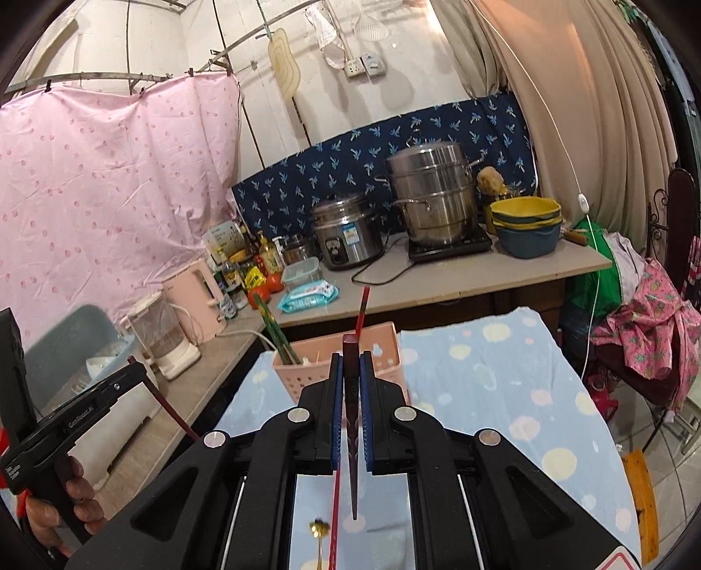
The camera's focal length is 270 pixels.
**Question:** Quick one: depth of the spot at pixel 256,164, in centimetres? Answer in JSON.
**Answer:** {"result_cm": 127.4}

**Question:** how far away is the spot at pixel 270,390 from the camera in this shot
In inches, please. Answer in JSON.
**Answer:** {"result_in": 21.4}

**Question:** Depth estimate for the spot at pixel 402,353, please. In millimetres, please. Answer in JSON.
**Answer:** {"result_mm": 549}

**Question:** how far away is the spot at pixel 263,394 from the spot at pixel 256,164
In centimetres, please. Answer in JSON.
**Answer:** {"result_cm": 121.8}

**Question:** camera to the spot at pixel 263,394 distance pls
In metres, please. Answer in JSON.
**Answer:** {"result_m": 0.537}

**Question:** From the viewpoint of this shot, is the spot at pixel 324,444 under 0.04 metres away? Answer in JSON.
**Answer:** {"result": false}

